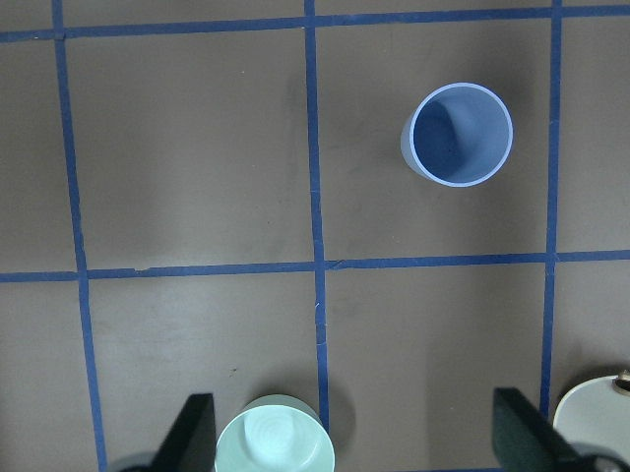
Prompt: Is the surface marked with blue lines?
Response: Yes, blue lines cross the surface in a grid.

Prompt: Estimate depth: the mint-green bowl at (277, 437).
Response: Approximately 49.3 cm

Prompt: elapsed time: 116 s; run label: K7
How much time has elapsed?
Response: The elapsed time is 116 s.

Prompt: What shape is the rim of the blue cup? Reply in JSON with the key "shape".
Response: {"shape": "round"}

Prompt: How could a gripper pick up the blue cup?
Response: Pinch its rim gently.

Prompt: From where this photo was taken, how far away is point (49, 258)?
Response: Approximately 46.8 cm

